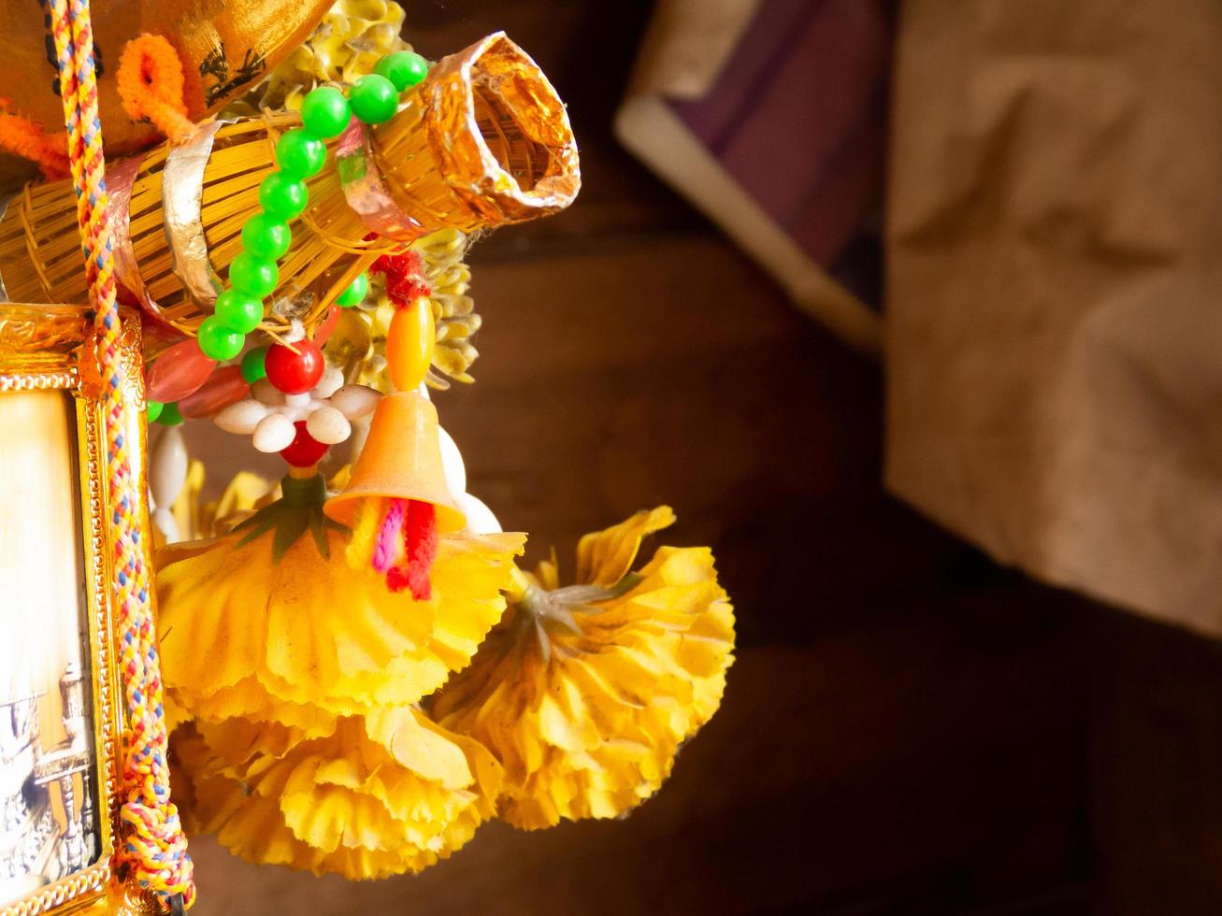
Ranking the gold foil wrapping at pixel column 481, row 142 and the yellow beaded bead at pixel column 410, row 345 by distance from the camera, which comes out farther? The farther one is the yellow beaded bead.
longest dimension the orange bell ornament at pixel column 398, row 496 32 mm, roughly.
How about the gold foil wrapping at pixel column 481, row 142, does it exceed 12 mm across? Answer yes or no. Yes
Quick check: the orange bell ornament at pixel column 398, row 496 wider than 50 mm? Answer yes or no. No
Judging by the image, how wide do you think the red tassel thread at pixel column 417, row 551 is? 5 mm wide.
